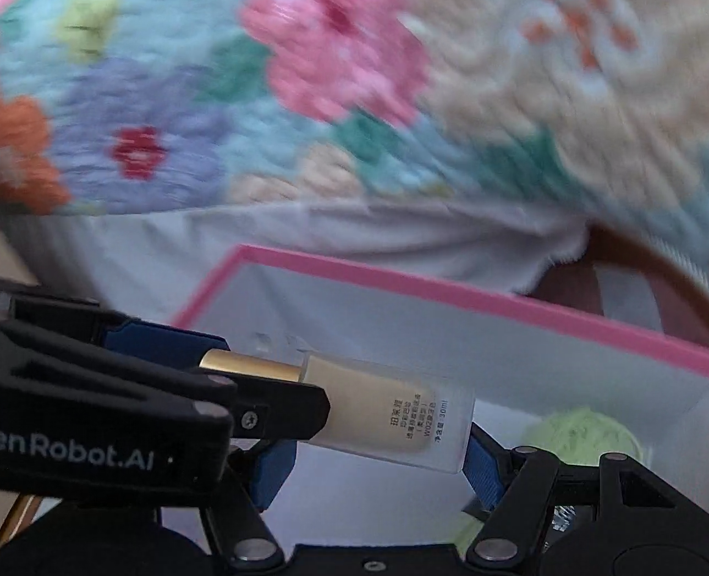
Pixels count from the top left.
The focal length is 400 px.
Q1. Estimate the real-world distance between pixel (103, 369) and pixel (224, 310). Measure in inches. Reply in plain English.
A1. Pixel (103, 369) and pixel (224, 310) sit about 7.6 inches from each other.

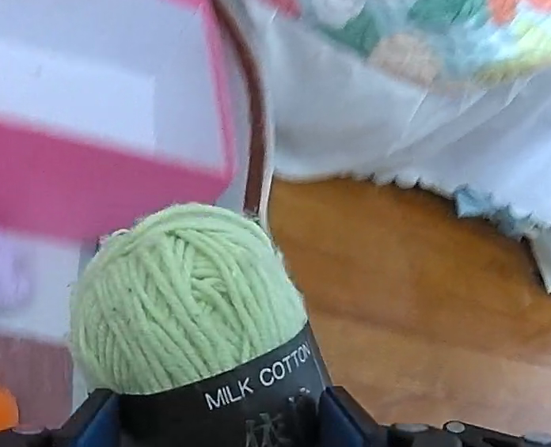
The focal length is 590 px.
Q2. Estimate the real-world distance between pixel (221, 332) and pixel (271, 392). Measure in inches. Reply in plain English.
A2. Pixel (221, 332) and pixel (271, 392) sit about 0.8 inches from each other.

